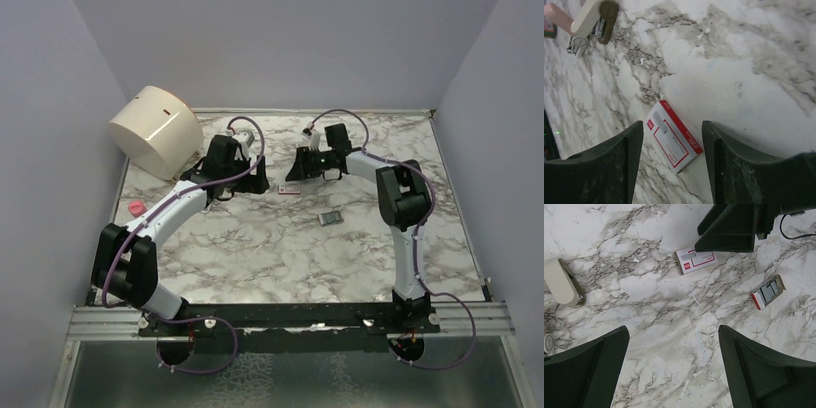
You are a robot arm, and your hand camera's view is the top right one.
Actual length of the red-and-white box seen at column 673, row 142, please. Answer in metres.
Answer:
0.068m
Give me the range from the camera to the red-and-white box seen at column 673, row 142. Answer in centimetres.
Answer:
16.5cm
